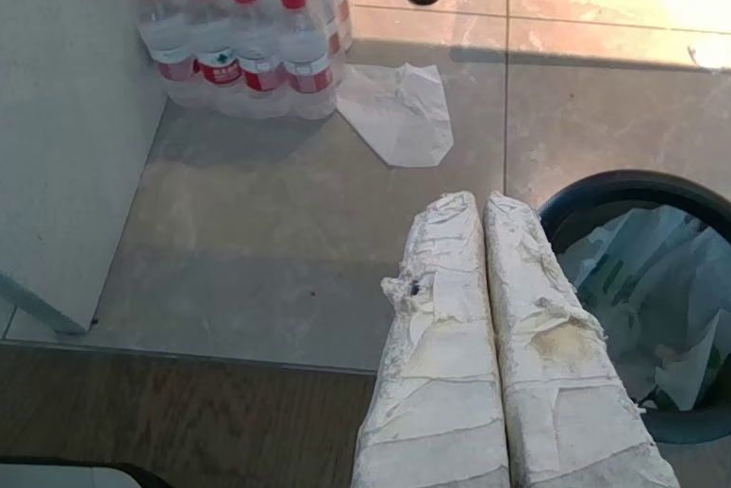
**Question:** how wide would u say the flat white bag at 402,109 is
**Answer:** Somewhere near 0.160 m.

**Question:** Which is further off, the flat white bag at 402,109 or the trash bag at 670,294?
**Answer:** It's the flat white bag.

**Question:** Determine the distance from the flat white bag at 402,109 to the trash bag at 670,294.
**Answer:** The distance is about 0.535 m.

